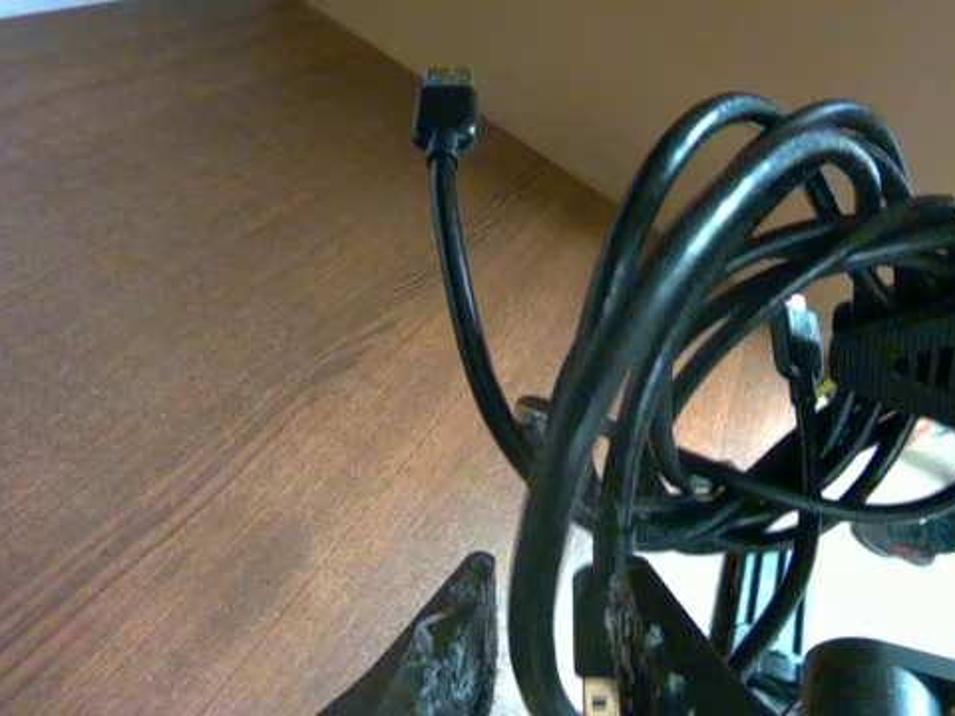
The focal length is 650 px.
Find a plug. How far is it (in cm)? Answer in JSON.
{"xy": [446, 110], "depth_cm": 15.7}
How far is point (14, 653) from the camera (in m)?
0.284
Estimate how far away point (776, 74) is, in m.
0.656
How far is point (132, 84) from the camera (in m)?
0.552
